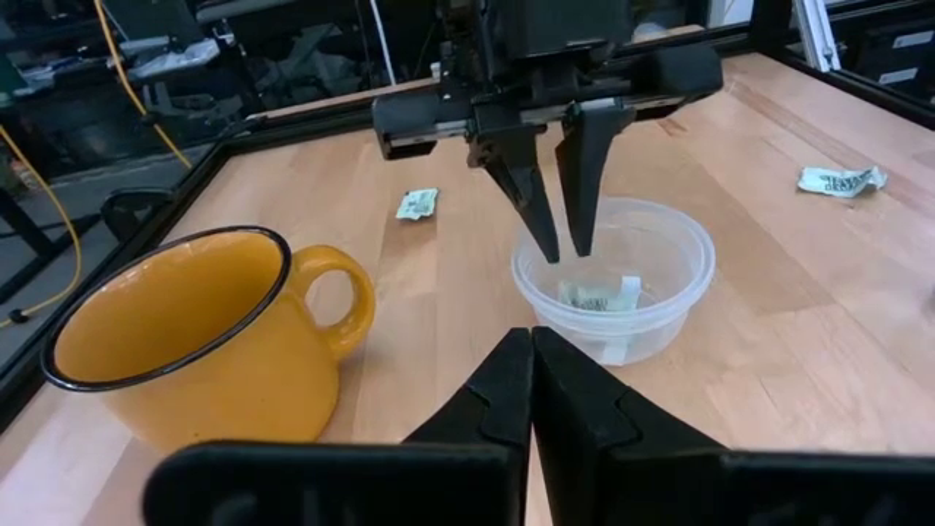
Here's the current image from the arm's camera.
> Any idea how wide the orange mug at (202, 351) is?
5.2 inches
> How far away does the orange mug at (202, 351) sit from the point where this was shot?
7.4 inches
